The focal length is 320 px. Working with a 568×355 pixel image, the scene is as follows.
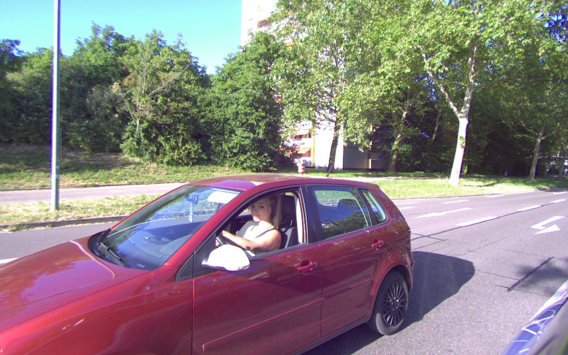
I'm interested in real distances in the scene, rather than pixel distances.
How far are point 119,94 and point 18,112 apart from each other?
526 cm

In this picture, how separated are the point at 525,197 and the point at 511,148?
1417 inches

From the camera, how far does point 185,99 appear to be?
904 inches

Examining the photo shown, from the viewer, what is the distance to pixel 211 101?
22848mm

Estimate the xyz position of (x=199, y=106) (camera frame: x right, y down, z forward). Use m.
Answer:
(-5.90, -4.73, 21.99)

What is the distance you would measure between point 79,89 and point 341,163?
33033 millimetres

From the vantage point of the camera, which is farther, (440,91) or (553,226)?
(440,91)

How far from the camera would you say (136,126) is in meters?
19.1

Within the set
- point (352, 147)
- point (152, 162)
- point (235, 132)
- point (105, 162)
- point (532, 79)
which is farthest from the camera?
point (352, 147)

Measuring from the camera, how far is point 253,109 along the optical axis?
2232 centimetres

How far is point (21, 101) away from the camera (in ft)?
57.5

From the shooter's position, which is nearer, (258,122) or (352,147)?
(258,122)

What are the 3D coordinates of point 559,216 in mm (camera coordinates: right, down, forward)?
(9364, 1252, 11315)

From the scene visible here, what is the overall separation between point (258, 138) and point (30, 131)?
13323 millimetres

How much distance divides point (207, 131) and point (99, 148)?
663cm

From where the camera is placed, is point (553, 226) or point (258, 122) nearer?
point (553, 226)

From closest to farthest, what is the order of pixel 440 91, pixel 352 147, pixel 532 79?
pixel 532 79, pixel 440 91, pixel 352 147

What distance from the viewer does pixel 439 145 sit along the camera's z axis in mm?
42224

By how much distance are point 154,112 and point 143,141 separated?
1.87 metres

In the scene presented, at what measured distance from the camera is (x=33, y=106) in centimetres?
1742

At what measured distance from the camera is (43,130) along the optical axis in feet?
58.1

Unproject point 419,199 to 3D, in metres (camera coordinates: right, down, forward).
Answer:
(6.76, 1.04, 16.31)

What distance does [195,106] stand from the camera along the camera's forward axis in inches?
853
